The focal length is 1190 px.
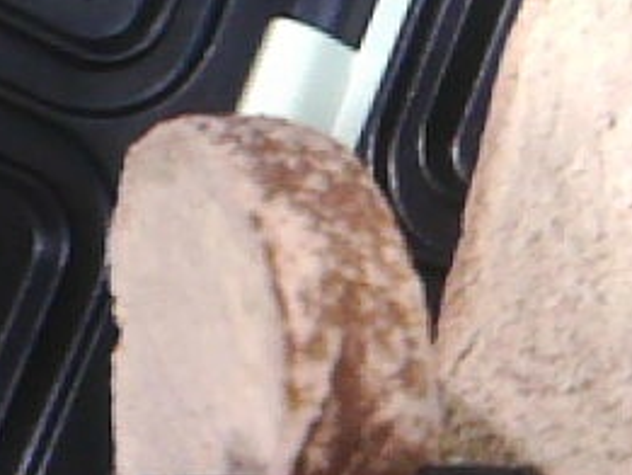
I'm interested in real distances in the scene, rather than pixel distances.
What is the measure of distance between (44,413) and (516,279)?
0.099 metres

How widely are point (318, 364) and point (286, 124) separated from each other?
36 mm

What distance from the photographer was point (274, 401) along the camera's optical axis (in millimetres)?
113

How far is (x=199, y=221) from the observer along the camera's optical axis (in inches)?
5.23

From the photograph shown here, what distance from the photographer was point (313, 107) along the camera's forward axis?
0.822ft

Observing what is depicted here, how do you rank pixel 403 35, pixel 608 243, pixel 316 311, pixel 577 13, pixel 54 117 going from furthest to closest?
pixel 403 35
pixel 54 117
pixel 577 13
pixel 608 243
pixel 316 311

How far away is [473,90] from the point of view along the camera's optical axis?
237 mm

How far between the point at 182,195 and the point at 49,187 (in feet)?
0.316

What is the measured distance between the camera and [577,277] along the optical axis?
185mm

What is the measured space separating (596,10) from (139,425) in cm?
10.6

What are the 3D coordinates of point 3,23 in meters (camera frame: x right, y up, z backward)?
(-0.057, 0.039, -0.219)

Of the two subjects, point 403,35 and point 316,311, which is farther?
point 403,35

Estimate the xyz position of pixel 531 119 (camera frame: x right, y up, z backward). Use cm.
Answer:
(3.7, 2.0, -20.3)

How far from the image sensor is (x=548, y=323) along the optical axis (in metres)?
0.186

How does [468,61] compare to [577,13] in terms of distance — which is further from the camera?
[468,61]

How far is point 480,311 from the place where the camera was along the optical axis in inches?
7.65

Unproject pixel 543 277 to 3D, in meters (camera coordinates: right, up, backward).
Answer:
(0.036, -0.006, -0.189)

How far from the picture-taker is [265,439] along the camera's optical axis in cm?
11.5

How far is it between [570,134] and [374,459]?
3.90 inches

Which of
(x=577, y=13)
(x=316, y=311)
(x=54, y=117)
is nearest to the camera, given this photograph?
(x=316, y=311)

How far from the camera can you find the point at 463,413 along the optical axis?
190 mm

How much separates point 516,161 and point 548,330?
0.032 metres
